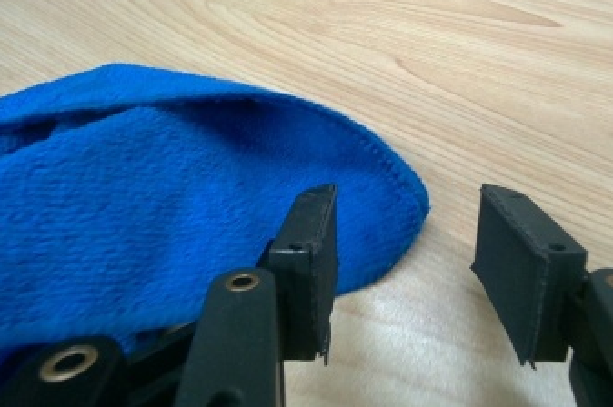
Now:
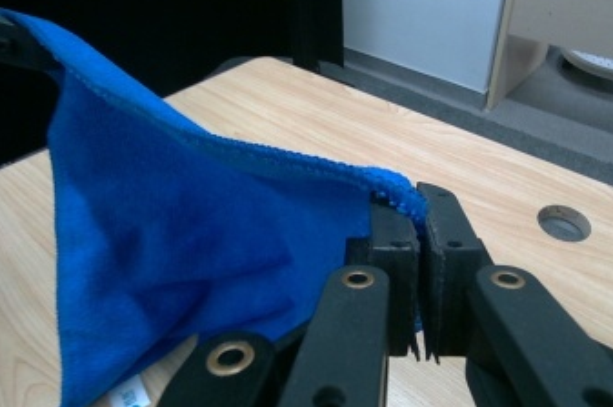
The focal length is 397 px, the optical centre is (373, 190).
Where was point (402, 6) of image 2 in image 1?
out of view
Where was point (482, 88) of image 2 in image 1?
out of view
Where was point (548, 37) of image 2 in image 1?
out of view
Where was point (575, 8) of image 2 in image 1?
out of view
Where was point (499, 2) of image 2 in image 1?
out of view
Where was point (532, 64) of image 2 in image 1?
out of view
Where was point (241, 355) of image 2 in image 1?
on the gripper
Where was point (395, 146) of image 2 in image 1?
out of view
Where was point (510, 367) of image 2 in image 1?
on the gripper
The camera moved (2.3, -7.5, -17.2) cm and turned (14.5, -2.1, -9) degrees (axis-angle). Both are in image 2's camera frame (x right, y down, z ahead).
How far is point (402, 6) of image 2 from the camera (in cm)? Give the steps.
Match in image 1: out of view, so can't triangulate
Depth by eye ~ 162.2 cm
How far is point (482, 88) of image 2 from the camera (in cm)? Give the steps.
Match in image 1: out of view, so can't triangulate
Depth by eye ~ 159.9 cm
